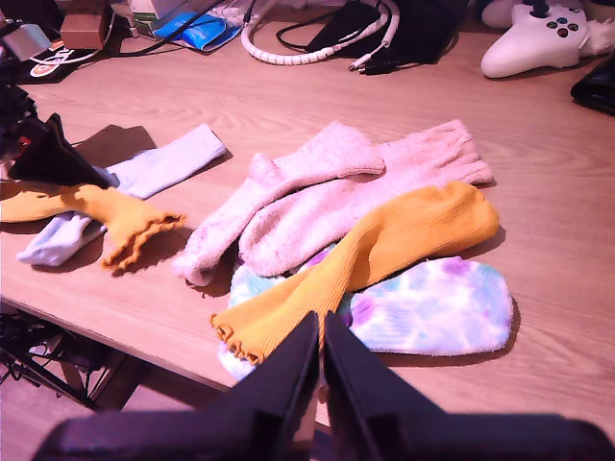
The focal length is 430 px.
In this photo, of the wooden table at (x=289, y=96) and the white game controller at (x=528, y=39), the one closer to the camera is the white game controller.
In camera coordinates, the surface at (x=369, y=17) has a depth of 60.9 cm.
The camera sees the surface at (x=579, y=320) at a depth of 28.6 cm.
